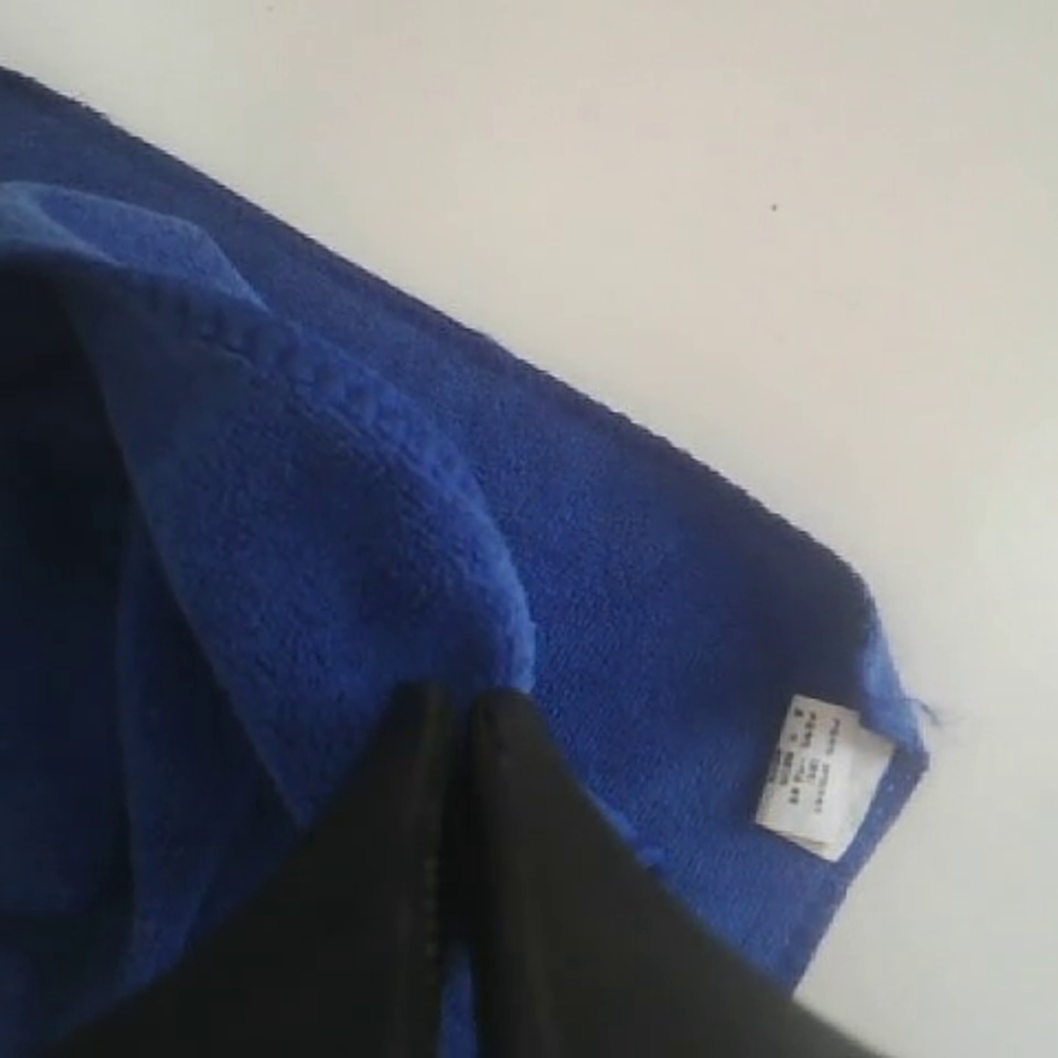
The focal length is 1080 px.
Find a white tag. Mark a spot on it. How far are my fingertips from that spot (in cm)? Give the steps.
Where the fingertips would meet: pixel (450, 772), depth ≈ 12.0 cm
White tag: pixel (827, 761), depth ≈ 20.4 cm
Ahead = object depth − fingertip depth = 20.4 − 12.0 = 8.4 cm
Right of the fingertips ≈ 7.0 cm
Down from the fingertips ≈ 2.0 cm
Distance = √(ahead² + right² + down²) = √(8.4² + 7.0² + 2.0²) = 11.1 cm
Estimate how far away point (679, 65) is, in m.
0.248
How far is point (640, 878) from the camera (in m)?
0.081
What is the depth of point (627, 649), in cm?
20.3
